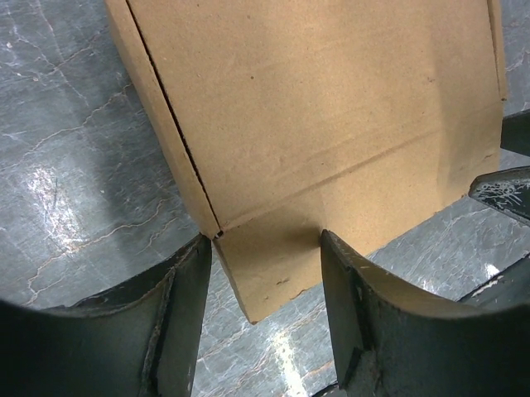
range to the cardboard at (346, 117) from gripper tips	66 mm.
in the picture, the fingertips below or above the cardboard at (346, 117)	Below.
